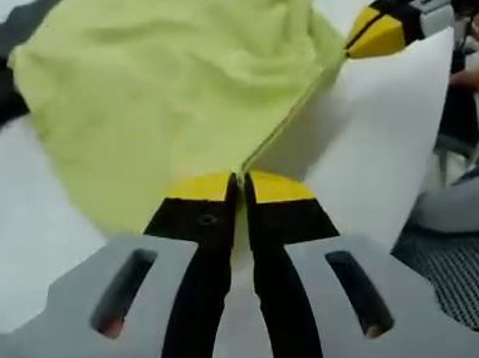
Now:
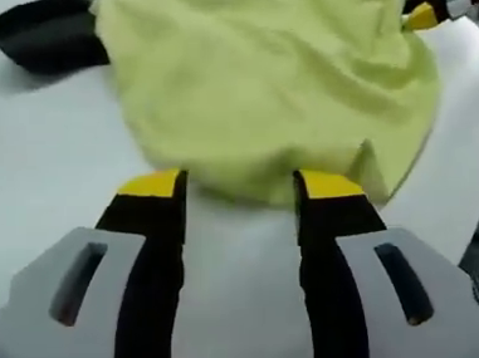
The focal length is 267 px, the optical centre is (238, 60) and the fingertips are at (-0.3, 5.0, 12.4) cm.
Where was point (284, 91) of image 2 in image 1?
[187, 115]
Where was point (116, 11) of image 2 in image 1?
[30, 63]
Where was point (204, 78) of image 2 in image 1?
[113, 115]
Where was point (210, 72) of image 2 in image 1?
[119, 108]
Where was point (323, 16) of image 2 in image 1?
[227, 30]
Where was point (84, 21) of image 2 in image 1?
[5, 77]
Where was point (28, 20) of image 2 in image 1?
out of view
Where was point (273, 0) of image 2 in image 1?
[176, 22]
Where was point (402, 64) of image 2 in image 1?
[308, 66]
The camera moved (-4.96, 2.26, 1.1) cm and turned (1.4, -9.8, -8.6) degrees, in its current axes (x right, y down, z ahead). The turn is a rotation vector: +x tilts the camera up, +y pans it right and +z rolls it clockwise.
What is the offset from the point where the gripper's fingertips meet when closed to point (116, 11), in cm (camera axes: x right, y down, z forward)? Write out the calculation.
Match in image 1: (30, 63)
Lens distortion: noticeable, but triangulation still works here
Without the rotation = (30, 63) rotated by (-1.4, 9.8, 8.6) degrees = (96, 44)
Parallax in y = 44 - 11 = 33 px
Pixels from centre = 44 - 60 = -16 px
Depth = (focal length * move down - pixels from centre * move ahead) / parallax = (267 * 2.26 - (-16) * 1.1) / 33 = (603.42 - (-17.6)) / 33 = 621.02 / 33 = 18.8 cm
Right of the camera ~ -9.4 cm
Down from the camera ~ -3.7 cm
Offset = (right, down, depth) - fingertips = (-9.4, -3.7, 18.8) - (-0.3, 5.0, 12.4) = (-9.1, -8.7, 6.4) cm
If I closed now, would that point be between the fingertips? no
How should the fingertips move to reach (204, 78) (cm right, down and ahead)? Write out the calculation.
Match in image 1: (113, 115)
Lens distortion: too large to triangulate
Depth by eye ~ 17.3 cm
Right of the camera = (x - centre x) * depth / focal length = (204 - 238) * 17.3 / 267 = -2.2 cm
Down from the camera = (y - centre y) * depth / focal length = (78 - 60) * 17.3 / 267 = 1.2 cm
Offset = (right, down, depth) - fingertips = (-2.2, 1.2, 17.3) - (-0.3, 5.0, 12.4) = (-1.9, -3.8, 4.9) cm
If I closed now, would that point be between the fingertips? no
